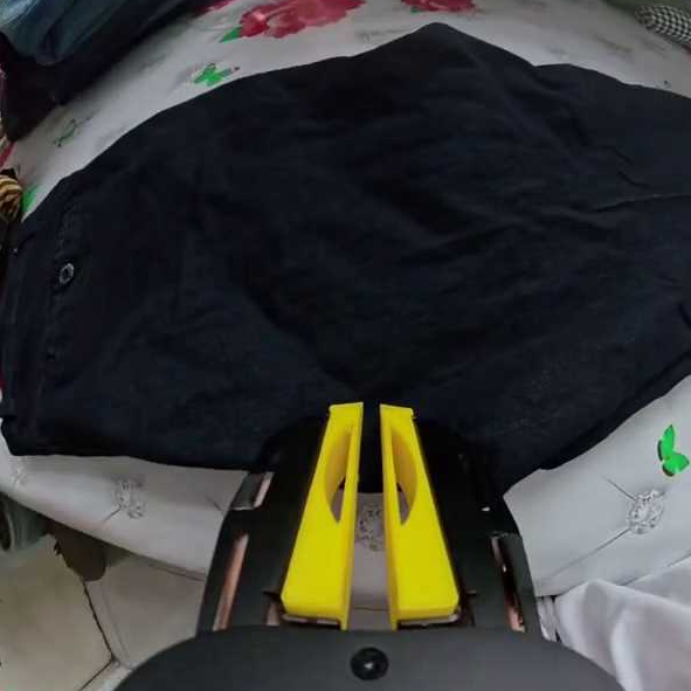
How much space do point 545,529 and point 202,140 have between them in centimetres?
34.2

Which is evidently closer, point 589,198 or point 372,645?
point 372,645

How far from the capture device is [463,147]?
0.183 m

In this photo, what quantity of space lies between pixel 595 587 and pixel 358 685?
24.1cm

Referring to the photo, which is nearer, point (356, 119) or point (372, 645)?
point (372, 645)

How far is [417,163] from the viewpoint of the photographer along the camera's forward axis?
0.608 ft

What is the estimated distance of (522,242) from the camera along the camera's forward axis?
17.6 cm

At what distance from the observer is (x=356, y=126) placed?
190 millimetres

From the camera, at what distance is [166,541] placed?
20.1cm

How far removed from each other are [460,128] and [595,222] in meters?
0.107

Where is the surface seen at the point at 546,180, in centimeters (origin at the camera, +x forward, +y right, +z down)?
(17.9, 12.6, -11.3)

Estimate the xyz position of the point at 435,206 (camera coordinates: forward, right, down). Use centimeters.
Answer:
(18.3, 5.1, -8.3)

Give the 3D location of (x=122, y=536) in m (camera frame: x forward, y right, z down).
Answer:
(0.209, -0.193, 0.147)

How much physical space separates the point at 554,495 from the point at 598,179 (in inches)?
8.59

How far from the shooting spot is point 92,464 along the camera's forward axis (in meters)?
0.220

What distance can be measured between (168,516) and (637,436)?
33.9 cm

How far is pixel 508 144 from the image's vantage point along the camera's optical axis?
18.1 centimetres

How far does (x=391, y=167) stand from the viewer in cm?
18.8

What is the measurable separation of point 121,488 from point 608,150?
17.75 inches

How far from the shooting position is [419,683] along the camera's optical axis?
32 mm

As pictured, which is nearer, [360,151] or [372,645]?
[372,645]
